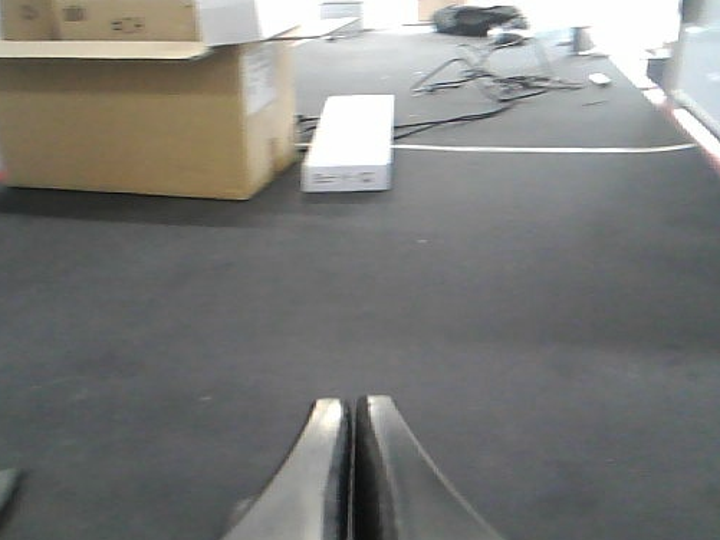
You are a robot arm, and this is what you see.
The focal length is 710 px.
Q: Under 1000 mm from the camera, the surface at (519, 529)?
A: Yes
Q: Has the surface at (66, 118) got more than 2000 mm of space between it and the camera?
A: No
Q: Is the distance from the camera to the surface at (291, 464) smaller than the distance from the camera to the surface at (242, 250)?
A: Yes
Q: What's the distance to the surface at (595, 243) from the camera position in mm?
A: Approx. 943 mm
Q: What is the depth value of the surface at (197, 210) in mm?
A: Approx. 1116 mm
